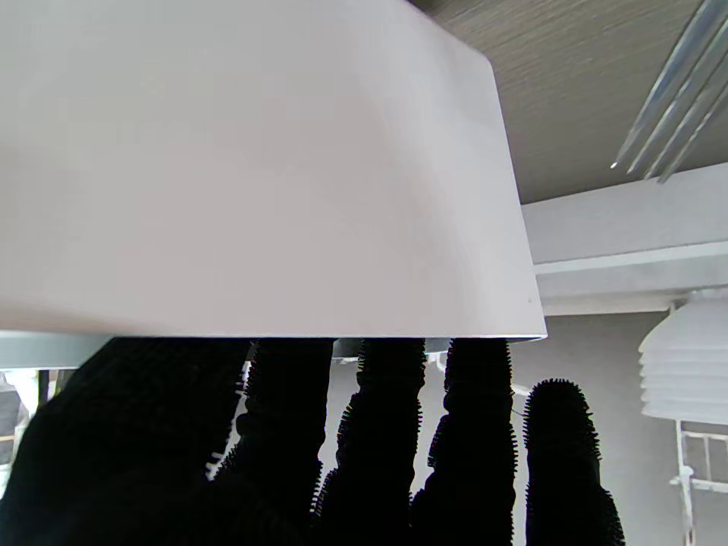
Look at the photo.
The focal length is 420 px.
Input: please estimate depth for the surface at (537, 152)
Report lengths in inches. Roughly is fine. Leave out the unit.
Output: 11
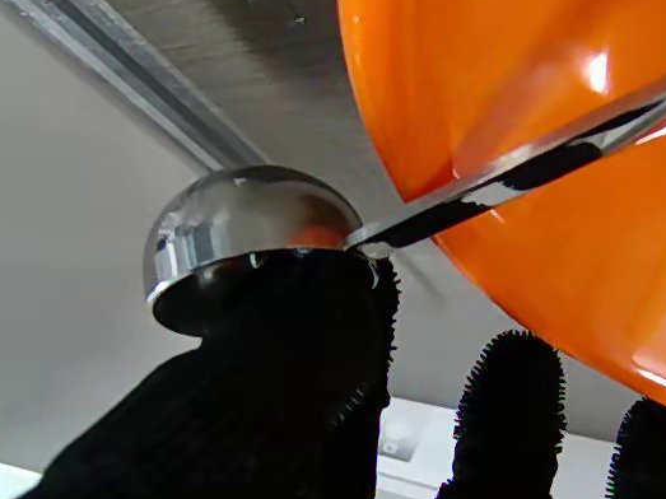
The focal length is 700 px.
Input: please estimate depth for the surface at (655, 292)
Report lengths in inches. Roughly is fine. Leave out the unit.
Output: 5
